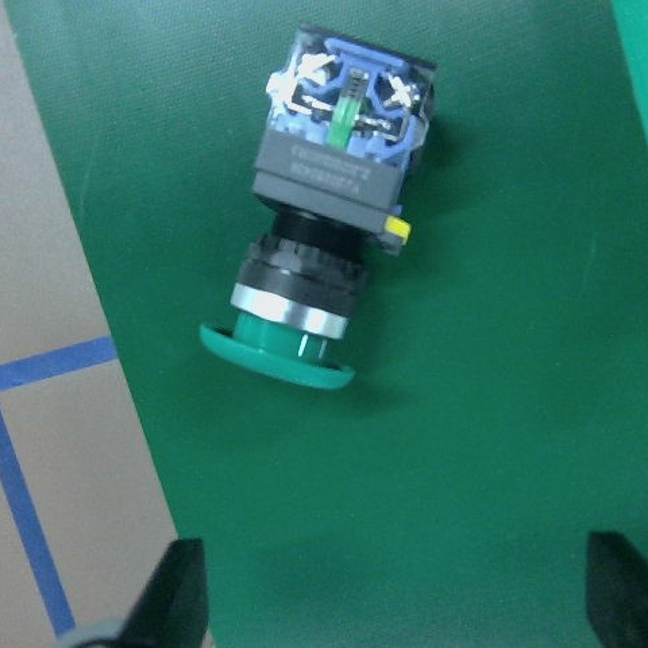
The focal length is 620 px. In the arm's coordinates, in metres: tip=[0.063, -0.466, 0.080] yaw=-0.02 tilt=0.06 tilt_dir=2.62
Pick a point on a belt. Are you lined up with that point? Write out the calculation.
Belt: pixel (547, 431)
Spot straight below the gripper: (391, 531)
Offset right in the picture ≈ 0.042 m
Offset up in the picture ≈ 0.029 m
Picture right, in the arm's axes = (cos(yaw), sin(yaw)) = (cos(-0.02), sin(-0.02)) = (1.000, -0.020)
Picture up, in the arm's axes = (-sin(yaw), cos(yaw)) = (0.020, 1.000)
Move = offset right × picture right + offset up × picture up = 0.042 × (1.000, -0.020) + 0.029 × (0.020, 1.000) = (0.043, 0.028) m
Target = tip + move = (0.063, -0.466) + (0.043, 0.028) = (0.106, -0.438) m
Distance to move = √(0.043² + 0.028²) = 0.051 m
Lined up (within 0.02 m)? 0.051 ≥ 0.02, so no
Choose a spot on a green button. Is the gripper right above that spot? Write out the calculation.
Green button: pixel (317, 230)
Spot straight below the gripper: (391, 531)
Offset right in the picture ≈ -0.017 m
Offset up in the picture ≈ 0.082 m
Picture right, in the arm's axes = (cos(yaw), sin(yaw)) = (cos(-0.02), sin(-0.02)) = (1.000, -0.020)
Picture up, in the arm's axes = (-sin(yaw), cos(yaw)) = (0.020, 1.000)
Move = offset right × picture right + offset up × picture up = -0.017 × (1.000, -0.020) + 0.082 × (0.020, 1.000) = (-0.015, 0.082) m
Target = tip + move = (0.063, -0.466) + (-0.015, 0.082) = (0.048, -0.384) m
Distance to move = √((-0.015)² + 0.082²) = 0.083 m
Lined up (within 0.02 m)? 0.083 ≥ 0.02, so no
